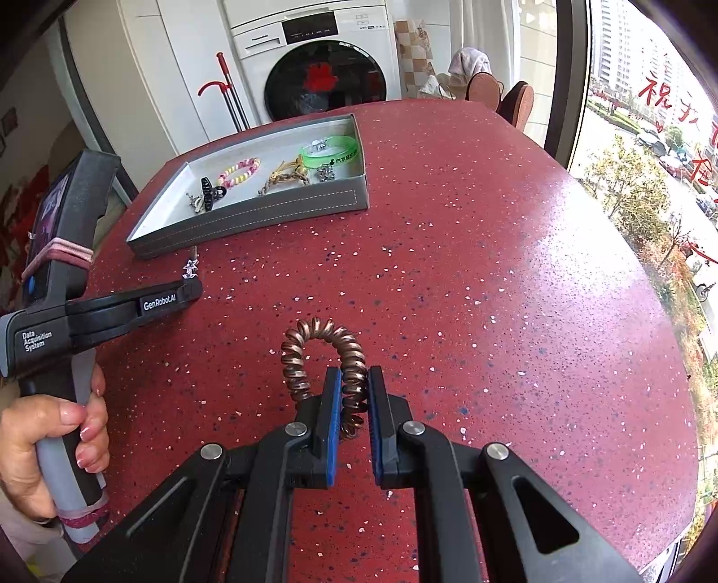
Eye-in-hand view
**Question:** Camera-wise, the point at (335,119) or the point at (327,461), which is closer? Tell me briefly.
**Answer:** The point at (327,461), it seems.

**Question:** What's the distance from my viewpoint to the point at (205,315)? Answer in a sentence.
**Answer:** The point at (205,315) sits about 0.205 m away.

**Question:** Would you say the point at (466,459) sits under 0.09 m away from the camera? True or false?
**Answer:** true

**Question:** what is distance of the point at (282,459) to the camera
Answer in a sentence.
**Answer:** It's about 0.062 m away.

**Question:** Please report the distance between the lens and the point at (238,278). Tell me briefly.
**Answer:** About 0.222 m.

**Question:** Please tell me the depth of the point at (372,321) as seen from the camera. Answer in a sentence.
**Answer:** The depth is 0.179 m.

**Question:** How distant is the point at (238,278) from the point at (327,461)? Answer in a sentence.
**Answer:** It comes to 0.192 m.

